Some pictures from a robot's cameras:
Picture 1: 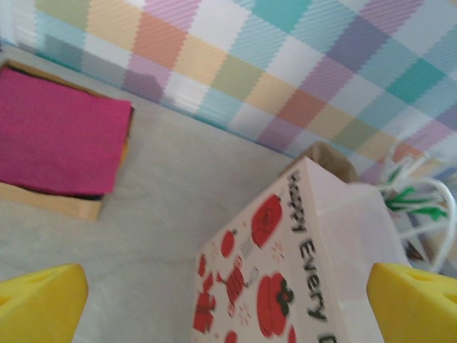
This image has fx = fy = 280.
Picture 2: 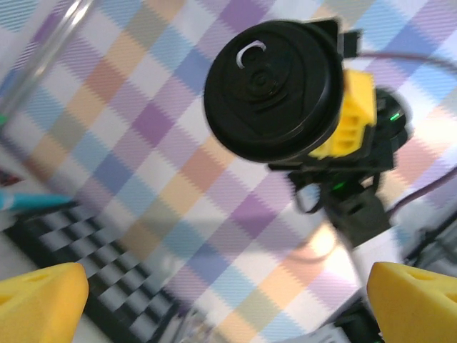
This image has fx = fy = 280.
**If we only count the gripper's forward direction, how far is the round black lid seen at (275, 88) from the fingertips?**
8.9 cm

